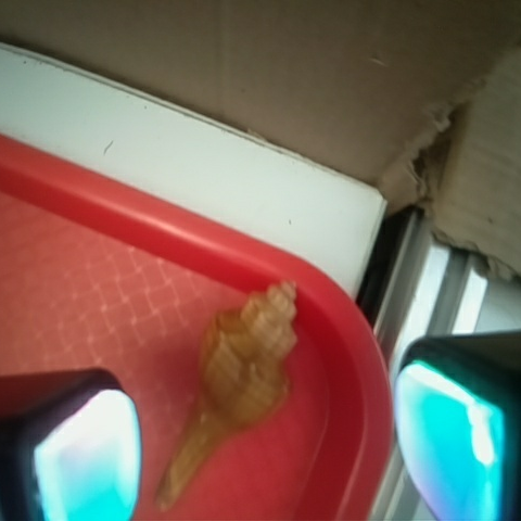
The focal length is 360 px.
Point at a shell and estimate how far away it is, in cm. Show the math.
Pixel: (239, 381)
Opposite edges: (202, 388), (274, 410)
Span in the image = √((274 - 202)² + (410 - 388)²) = 75 px
Real span ≈ 2.4 cm
Distance = focal length · real span / span in the image = 360 · 2.4 / 75 = 11.5 cm
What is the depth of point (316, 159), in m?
0.14
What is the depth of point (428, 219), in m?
0.13
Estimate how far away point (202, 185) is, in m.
0.14
